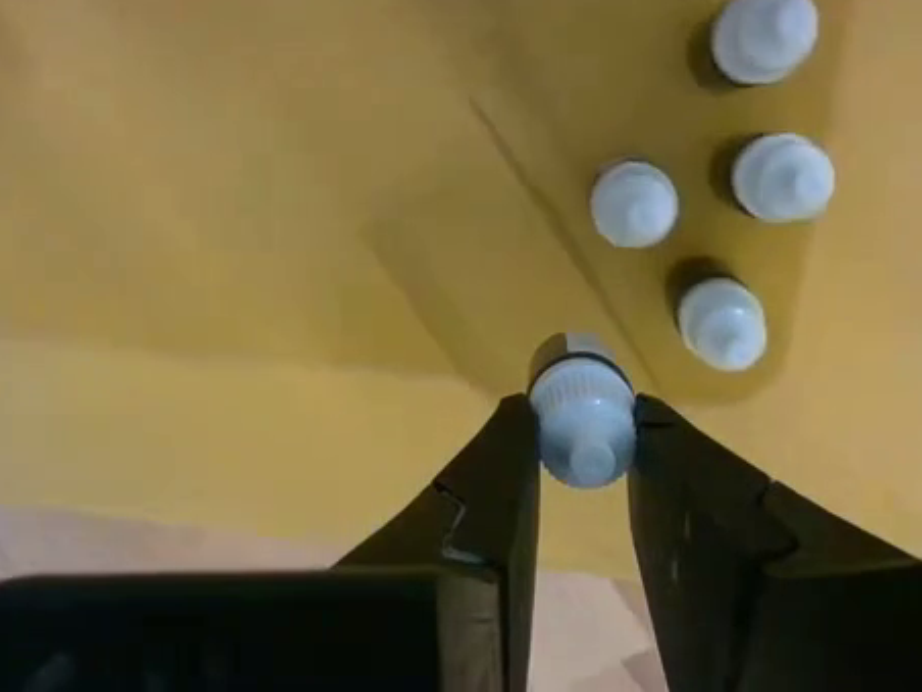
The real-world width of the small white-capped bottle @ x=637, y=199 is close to 0.02 meters.
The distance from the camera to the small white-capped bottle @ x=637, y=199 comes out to 0.13 meters.
